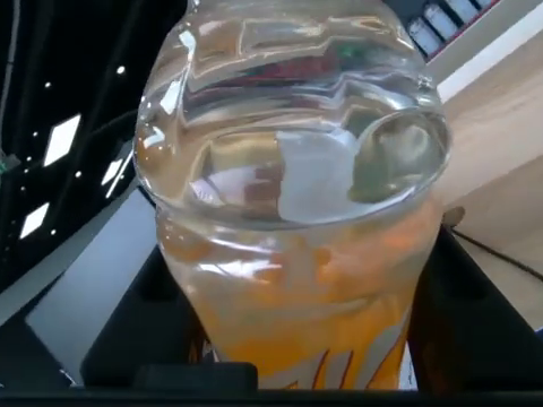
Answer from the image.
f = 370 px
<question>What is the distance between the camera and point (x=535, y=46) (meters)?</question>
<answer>About 0.394 meters.</answer>
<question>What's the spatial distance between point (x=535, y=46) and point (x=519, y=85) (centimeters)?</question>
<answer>About 4.3 centimeters.</answer>
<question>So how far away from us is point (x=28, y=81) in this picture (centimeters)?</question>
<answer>About 300.7 centimeters.</answer>
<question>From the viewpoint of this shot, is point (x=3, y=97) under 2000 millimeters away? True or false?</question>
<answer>False.</answer>
